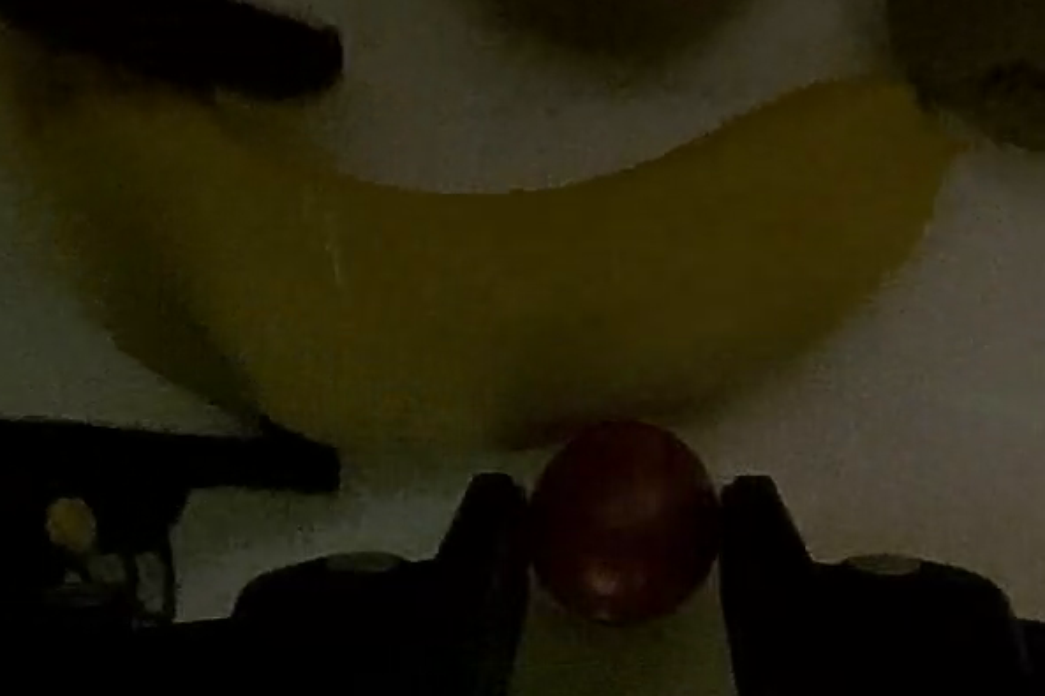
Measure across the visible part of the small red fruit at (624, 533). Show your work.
True size ≈ 2.2 cm
Edge pixels: (624, 420), (624, 626)
Size in the image = 626 - 420 = 206 px
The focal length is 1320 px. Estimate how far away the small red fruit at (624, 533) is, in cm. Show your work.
Distance from the camera = focal length · true size / size in the image = 1320 · 2.2 / 206 = 14.1 cm
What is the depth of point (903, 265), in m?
0.21
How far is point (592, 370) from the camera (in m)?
0.18
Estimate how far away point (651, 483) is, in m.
0.14
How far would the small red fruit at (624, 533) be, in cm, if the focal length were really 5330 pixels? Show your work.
Distance from the camera = focal length · true size / size in the image = 5330 · 2.2 / 206 = 56.9 cm
